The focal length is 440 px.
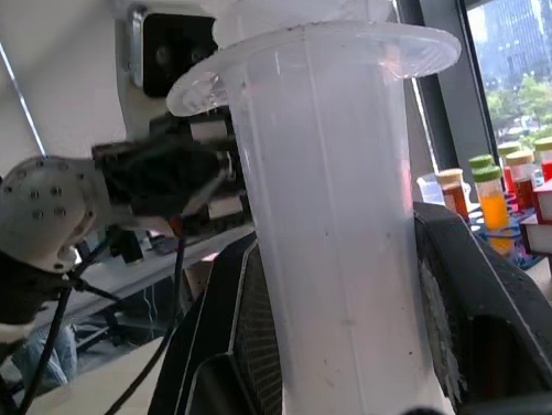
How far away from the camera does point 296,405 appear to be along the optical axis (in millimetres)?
85

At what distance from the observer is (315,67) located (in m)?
0.07

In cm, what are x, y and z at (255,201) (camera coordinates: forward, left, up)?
(8.4, 0.4, 0.1)

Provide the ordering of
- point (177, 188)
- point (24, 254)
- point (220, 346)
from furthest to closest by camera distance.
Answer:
1. point (24, 254)
2. point (177, 188)
3. point (220, 346)

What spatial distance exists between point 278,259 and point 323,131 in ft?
0.08

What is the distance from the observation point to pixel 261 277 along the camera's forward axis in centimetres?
8.7

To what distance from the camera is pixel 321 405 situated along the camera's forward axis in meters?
0.08

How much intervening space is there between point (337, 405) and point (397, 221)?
38mm

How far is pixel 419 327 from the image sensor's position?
0.08 metres

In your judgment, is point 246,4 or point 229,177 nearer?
point 246,4

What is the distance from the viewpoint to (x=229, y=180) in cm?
19.9

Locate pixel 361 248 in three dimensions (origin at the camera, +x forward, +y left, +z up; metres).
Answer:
(0.076, -0.015, -0.007)

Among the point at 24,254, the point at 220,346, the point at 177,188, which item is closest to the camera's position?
the point at 220,346

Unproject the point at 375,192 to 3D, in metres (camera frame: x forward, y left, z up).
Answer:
(0.074, -0.017, 0.003)

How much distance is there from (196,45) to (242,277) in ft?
0.48

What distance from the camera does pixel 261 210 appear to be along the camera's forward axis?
0.270 feet

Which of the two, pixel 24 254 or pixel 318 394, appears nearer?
pixel 318 394

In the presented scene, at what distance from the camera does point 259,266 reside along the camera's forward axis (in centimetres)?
8.9

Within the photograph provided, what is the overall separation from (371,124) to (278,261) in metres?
0.03

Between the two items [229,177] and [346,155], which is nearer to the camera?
[346,155]

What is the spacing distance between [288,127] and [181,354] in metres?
0.04

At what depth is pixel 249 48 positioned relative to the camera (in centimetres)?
7.3

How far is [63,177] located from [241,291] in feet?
0.71
